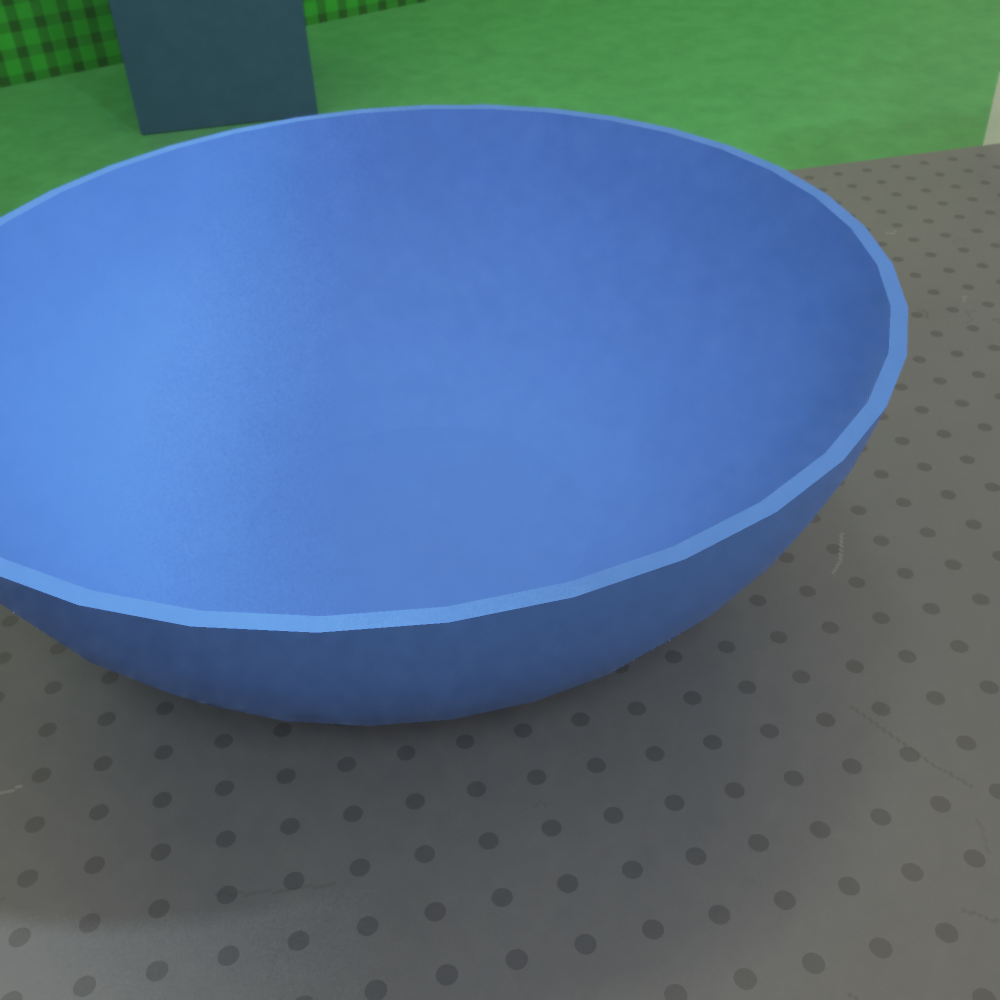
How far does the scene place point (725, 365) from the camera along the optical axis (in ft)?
0.862

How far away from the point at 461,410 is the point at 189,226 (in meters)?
0.083

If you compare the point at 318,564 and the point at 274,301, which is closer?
the point at 318,564

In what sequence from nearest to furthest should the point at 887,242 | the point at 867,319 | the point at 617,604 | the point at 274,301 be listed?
the point at 617,604 < the point at 867,319 < the point at 274,301 < the point at 887,242

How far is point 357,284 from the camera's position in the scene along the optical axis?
11.95 inches

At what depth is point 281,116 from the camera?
2403mm

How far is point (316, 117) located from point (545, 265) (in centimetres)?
7.0

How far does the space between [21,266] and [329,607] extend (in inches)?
4.09

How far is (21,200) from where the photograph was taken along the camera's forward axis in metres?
2.131

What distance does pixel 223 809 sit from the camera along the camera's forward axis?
20.5cm

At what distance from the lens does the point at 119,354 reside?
0.271 m

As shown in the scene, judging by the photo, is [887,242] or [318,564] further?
[887,242]

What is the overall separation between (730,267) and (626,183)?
0.038 meters

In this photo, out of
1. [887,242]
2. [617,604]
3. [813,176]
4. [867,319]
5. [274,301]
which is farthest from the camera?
[813,176]

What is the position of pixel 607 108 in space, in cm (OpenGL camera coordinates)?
(22.6, 82.3, -238.1)

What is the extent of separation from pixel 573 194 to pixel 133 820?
18.4cm

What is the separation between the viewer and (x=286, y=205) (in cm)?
29.7

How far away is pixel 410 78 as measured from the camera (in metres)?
2.585

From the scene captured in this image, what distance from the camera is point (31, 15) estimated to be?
8.562ft

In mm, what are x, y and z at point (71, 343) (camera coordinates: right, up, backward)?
(-99, 36, -262)

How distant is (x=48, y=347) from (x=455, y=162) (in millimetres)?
114

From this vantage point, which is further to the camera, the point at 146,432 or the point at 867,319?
the point at 146,432

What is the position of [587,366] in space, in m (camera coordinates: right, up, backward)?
(0.022, 0.034, -0.290)
